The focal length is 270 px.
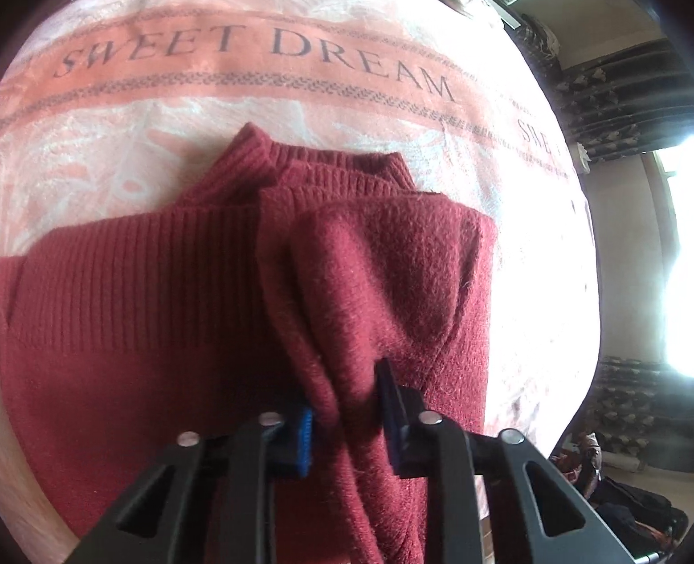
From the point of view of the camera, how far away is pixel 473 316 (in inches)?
5.33

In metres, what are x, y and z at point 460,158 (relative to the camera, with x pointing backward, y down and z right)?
(-0.228, -0.120, 0.108)

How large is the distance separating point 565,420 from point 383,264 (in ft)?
1.775

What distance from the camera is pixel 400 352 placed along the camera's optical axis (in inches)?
4.79

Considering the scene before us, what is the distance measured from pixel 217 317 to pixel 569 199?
1.928ft

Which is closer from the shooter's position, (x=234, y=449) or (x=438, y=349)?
(x=234, y=449)

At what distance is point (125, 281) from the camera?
0.101 metres

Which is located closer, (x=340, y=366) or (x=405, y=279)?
(x=340, y=366)

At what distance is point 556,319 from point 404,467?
1.245 feet

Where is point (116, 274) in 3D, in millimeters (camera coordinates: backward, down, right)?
(-98, -5, -112)

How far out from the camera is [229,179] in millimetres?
128

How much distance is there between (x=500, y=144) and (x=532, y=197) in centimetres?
8.6

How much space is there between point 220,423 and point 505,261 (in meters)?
0.278

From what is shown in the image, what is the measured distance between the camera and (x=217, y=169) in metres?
0.123

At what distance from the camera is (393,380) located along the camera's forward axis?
98 mm

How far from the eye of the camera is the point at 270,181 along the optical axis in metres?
0.142

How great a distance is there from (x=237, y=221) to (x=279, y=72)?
0.130 m

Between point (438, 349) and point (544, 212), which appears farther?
point (544, 212)

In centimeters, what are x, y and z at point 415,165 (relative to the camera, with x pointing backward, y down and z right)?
(-20.0, -9.3, 5.4)

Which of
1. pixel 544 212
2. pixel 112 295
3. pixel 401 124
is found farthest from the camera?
pixel 544 212

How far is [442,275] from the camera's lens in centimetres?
12.0

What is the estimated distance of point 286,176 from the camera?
5.64 inches

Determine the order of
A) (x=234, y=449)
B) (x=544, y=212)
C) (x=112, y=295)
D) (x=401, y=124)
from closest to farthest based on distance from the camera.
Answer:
(x=234, y=449)
(x=112, y=295)
(x=401, y=124)
(x=544, y=212)
